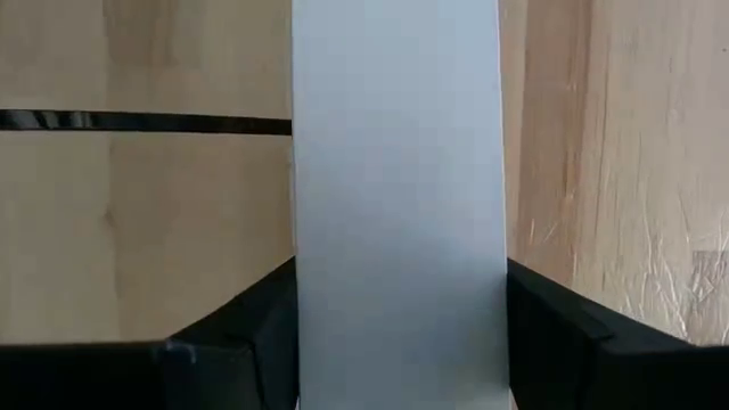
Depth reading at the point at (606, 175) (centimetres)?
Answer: 16.6 centimetres
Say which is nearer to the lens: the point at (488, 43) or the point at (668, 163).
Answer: the point at (488, 43)
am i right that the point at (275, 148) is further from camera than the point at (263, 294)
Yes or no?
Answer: yes
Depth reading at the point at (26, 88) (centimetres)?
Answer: 14.5 centimetres
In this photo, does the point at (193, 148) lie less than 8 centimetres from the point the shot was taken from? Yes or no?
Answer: no
